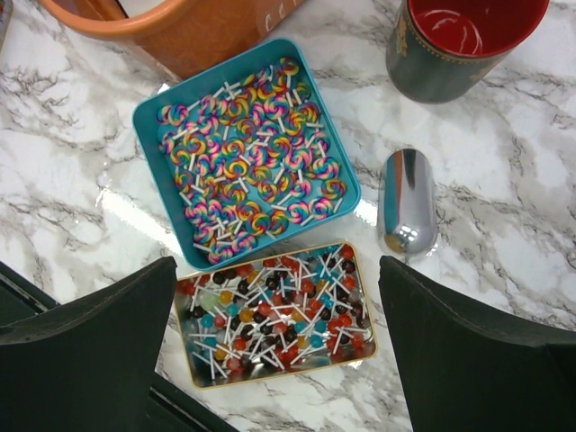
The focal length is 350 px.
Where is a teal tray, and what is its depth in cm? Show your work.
Location: (258, 58)
Endpoints: (206, 70), (280, 240)
Size in pixels = √((280 - 206)² + (240 - 70)²) = 185 px
Actual size ≈ 19.0 cm
Distance from the camera = focal length × actual size / size in pixels = 350 × 19.0 / 185 = 35.9 cm
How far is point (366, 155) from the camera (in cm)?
38.4
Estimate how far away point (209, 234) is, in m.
0.383
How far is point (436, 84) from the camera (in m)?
0.326
